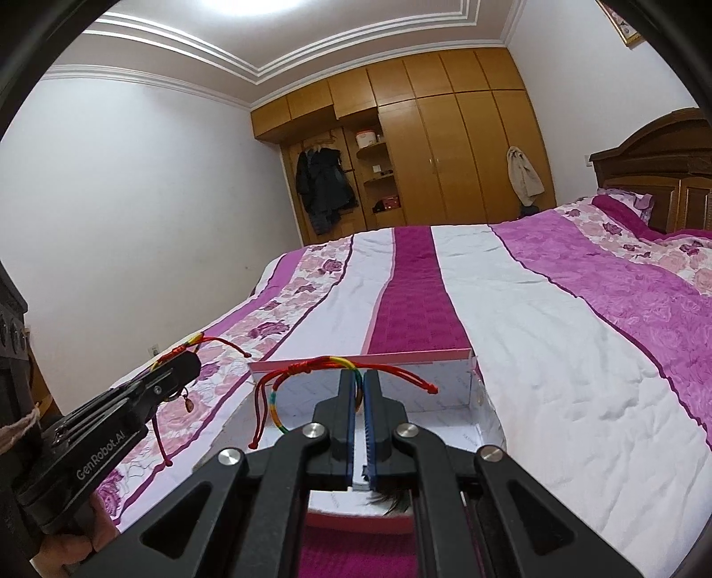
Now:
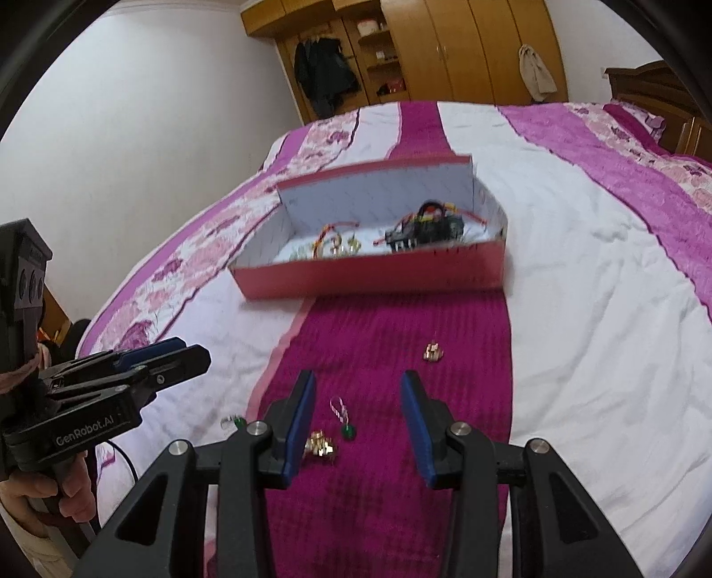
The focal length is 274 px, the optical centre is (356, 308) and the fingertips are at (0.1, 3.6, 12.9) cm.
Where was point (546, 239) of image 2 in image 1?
[550, 444]
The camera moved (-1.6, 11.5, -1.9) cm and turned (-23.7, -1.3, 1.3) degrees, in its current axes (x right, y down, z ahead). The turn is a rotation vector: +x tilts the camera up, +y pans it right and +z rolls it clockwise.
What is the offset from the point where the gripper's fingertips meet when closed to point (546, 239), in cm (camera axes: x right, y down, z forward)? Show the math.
In image 1: (550, 444)
Lens distortion: too large to triangulate
Estimated depth ≈ 24.0 cm
Right of the camera ≈ 21.0 cm
Down from the camera ≈ -7.6 cm
From the fingertips = (right, down, depth) - fingertips = (21.0, -7.6, 24.0) - (0.1, 3.6, 12.9) = (20.9, -11.2, 11.1) cm
Would the fingertips close on that exact spot? no
